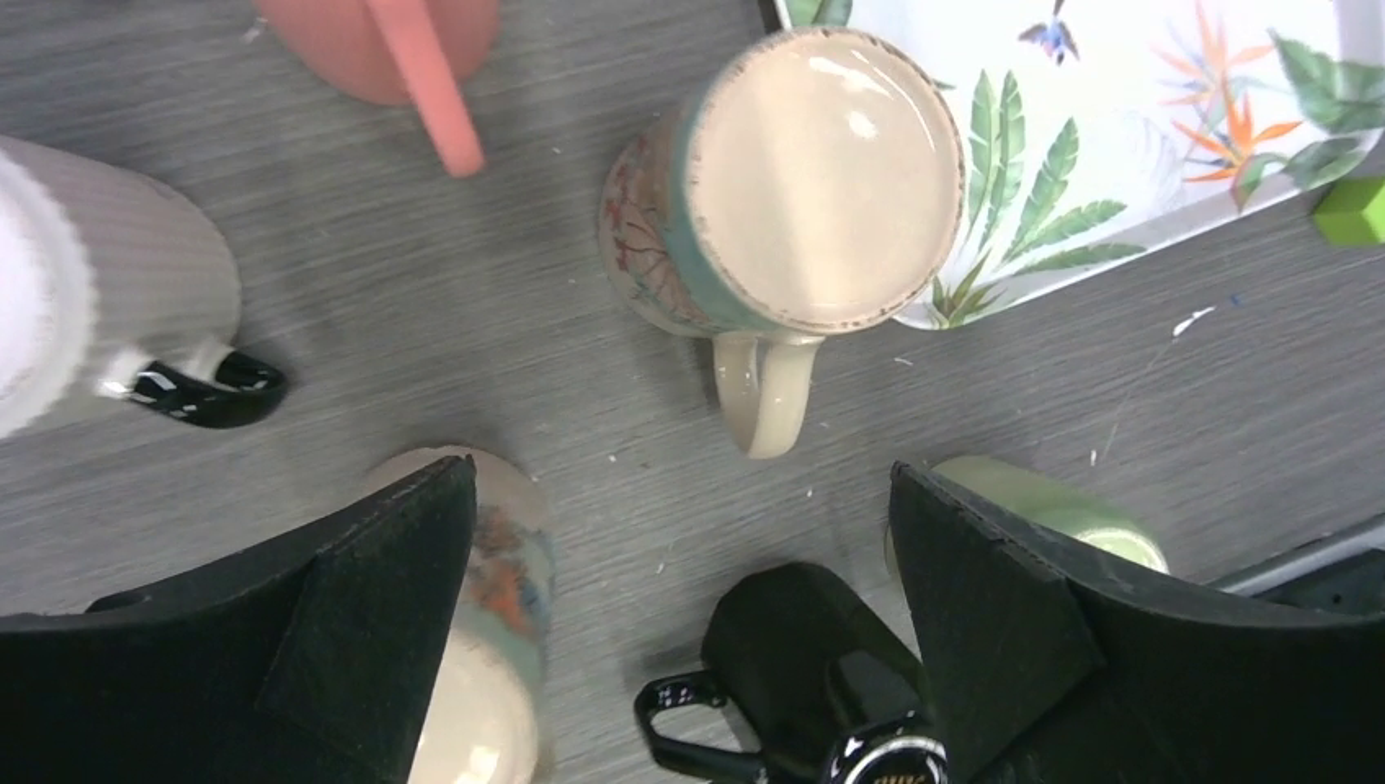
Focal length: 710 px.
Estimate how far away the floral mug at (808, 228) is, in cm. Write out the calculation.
Physical size ≈ 7.1 cm
Edges: (700, 90), (881, 320)
Apparent size = √((881 − 700)² + (320 − 90)²) = 293 px
Distance = focal length × physical size ÷ apparent size = 710 × 7.1 ÷ 293 = 17.2 cm
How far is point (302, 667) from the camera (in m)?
0.08
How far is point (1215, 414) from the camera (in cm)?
38.0
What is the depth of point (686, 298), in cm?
20.3
